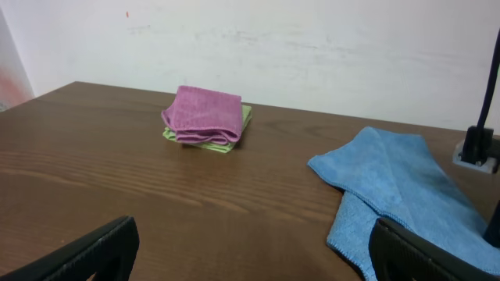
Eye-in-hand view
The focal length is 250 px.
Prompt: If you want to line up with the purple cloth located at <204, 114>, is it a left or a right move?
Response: left

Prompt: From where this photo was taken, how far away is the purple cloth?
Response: 42.7 centimetres

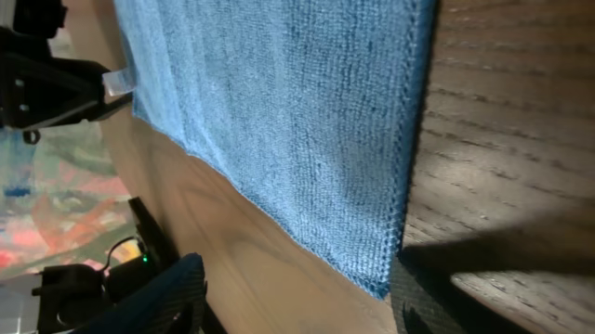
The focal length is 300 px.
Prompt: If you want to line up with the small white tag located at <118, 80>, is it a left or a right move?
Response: left

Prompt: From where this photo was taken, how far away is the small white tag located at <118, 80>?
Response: 27.6 centimetres

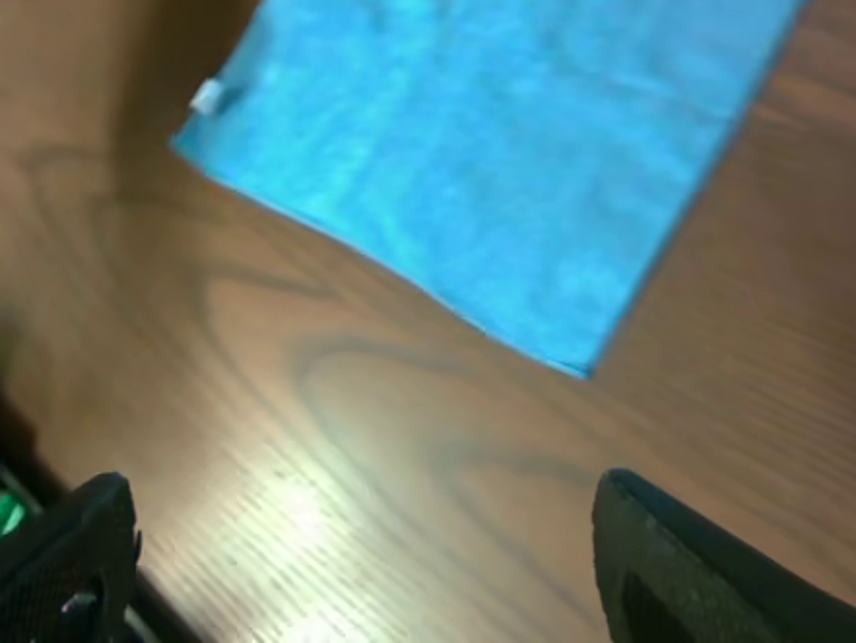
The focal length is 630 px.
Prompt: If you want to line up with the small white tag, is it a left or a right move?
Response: left

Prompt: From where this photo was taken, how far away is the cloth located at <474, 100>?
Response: 35.8 centimetres

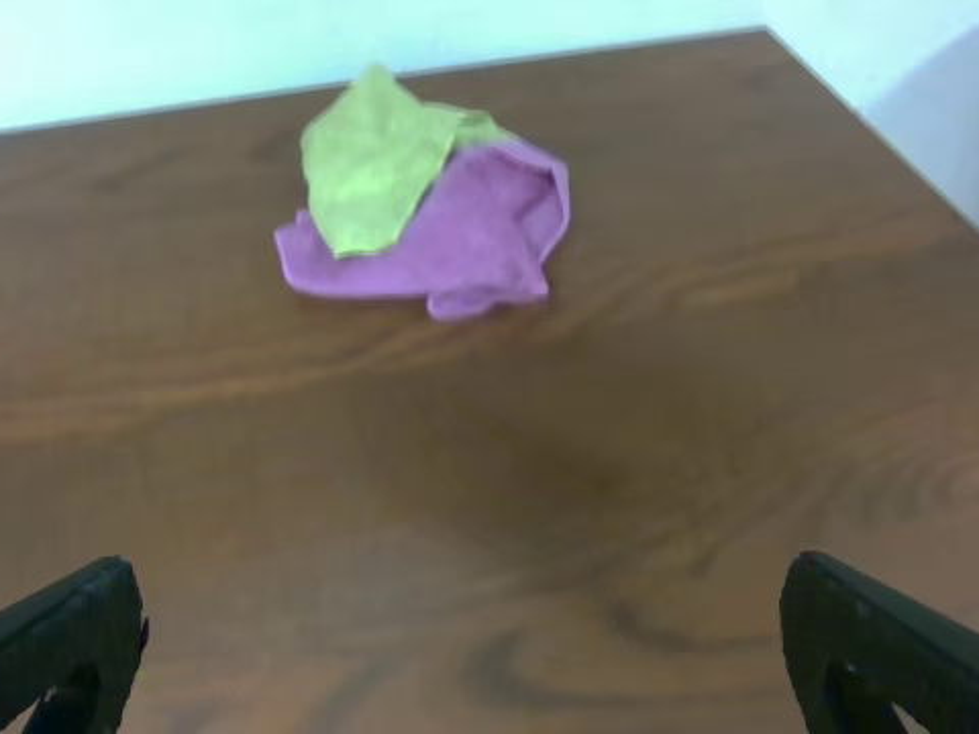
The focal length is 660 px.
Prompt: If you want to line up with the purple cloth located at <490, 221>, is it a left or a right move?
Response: right

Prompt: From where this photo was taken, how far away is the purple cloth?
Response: 45.0 centimetres

